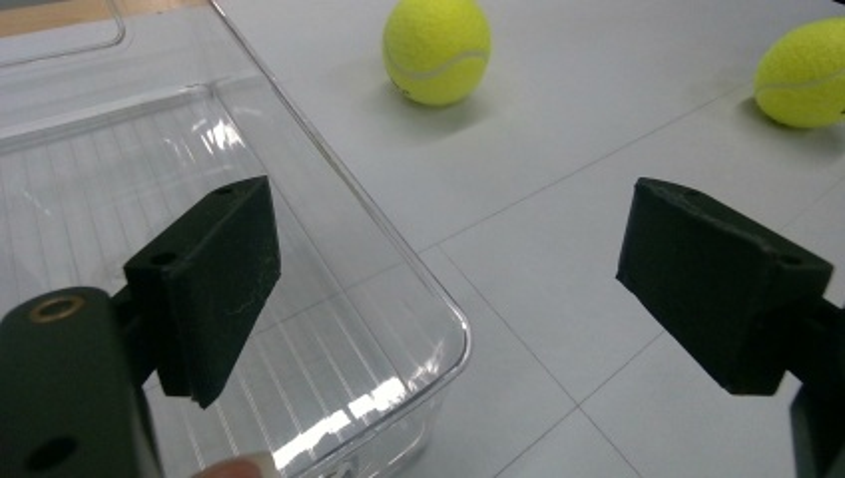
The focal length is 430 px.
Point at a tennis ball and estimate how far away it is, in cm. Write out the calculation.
Position in the image: (435, 40)
Edge pixels: (383, 52), (489, 52)
Apparent size = 489 - 383 = 106 px
Actual size ≈ 6.1 cm
Distance from the camera = focal length * actual size / apparent size = 430 * 6.1 / 106 = 24.7 cm
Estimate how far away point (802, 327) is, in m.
0.07
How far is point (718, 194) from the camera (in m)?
0.25
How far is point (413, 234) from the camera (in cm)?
21.1
